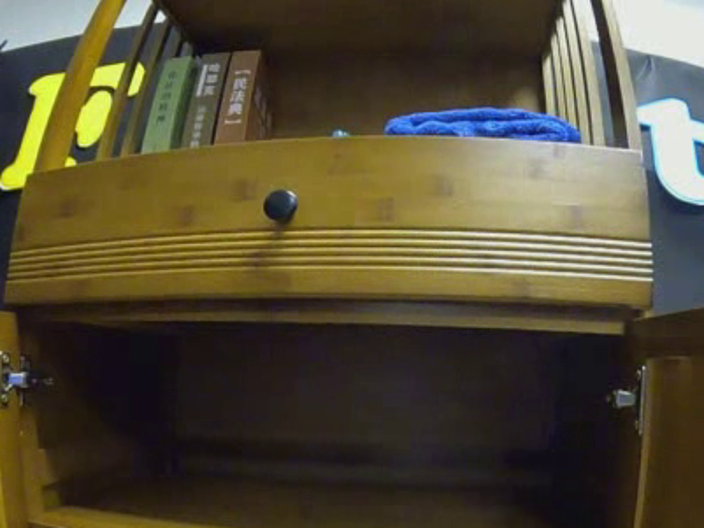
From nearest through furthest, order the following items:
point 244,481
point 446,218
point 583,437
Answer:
point 446,218, point 583,437, point 244,481

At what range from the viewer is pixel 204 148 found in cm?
44.6

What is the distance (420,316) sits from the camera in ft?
1.340

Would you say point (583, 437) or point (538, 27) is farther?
point (538, 27)

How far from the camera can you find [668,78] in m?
1.128

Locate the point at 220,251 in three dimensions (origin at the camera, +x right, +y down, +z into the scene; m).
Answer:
(-0.099, -0.013, 0.419)

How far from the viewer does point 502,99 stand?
872mm

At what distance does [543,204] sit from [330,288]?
17.4 cm

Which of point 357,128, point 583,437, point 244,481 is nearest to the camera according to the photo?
point 583,437

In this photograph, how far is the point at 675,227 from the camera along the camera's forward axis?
1.013 metres

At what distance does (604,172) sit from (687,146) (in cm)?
86.1

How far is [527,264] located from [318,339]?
0.429 metres

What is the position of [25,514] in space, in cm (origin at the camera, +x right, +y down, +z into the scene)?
(-30.4, 23.0, 39.6)

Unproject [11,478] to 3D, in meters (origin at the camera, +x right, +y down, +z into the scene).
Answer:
(-0.304, 0.186, 0.391)

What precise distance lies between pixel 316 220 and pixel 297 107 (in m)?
0.536

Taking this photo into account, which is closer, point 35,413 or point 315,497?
point 35,413

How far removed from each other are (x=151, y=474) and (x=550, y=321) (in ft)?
1.774

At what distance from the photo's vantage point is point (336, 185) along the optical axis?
0.427 m

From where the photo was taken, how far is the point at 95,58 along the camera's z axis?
0.537 m

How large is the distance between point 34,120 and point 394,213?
856 millimetres

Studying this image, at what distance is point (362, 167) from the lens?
0.429 m

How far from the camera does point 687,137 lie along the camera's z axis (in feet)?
3.487
